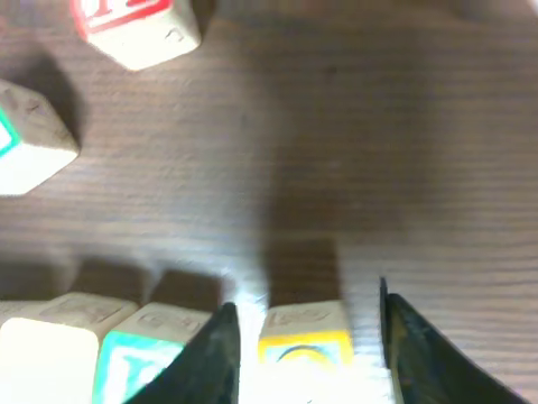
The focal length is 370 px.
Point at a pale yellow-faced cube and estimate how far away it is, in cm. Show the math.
Pixel: (305, 338)
Endpoints: (261, 334), (350, 334)
Size in pixels = 350 - 261 = 89 px
Real size: about 2.8 cm
Depth = focal length * real size / size in pixels = 370 * 2.8 / 89 = 11.6 cm
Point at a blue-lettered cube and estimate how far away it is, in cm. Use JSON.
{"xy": [146, 341], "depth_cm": 11.2}
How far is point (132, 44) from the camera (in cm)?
12.2
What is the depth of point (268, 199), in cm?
14.1
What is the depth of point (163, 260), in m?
0.142
